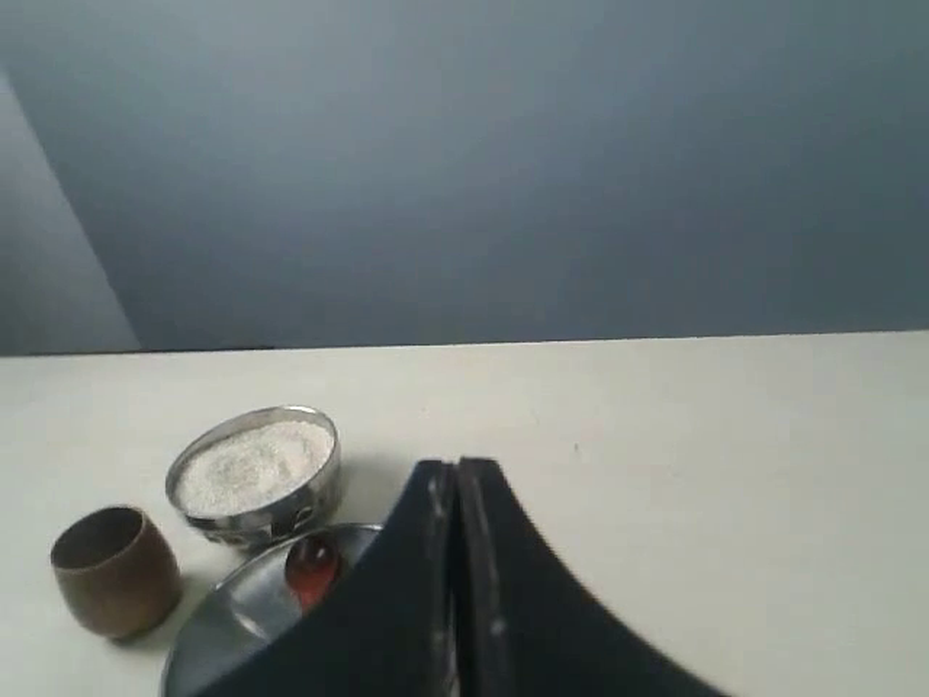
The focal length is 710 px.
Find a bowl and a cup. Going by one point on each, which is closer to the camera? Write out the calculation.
Bowl: pixel (254, 471), depth ≈ 57.9 cm
Cup: pixel (116, 571), depth ≈ 48.0 cm
Comparison: 48.0 < 57.9
Closer to the camera: cup
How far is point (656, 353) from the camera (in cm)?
73.0
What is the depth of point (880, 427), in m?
0.583
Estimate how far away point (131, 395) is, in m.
0.850
